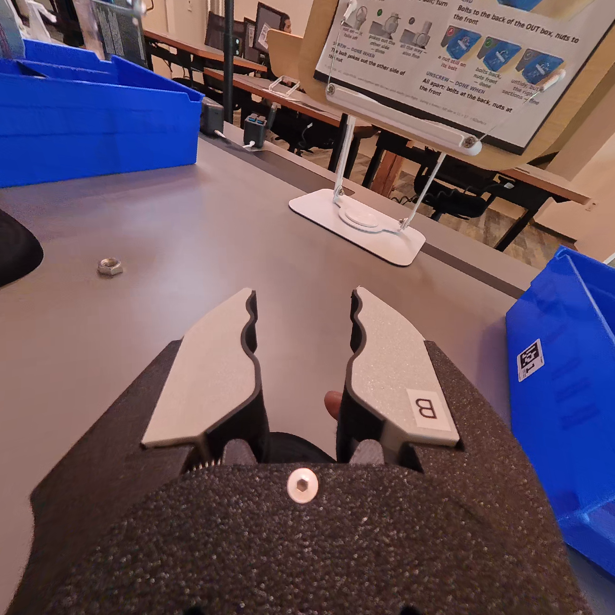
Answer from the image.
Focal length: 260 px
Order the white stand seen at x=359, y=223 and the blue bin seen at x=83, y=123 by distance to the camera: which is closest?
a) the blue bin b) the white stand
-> a)
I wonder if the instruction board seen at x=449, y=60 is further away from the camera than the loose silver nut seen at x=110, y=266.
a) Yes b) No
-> a)
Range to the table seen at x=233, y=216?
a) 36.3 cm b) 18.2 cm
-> a)
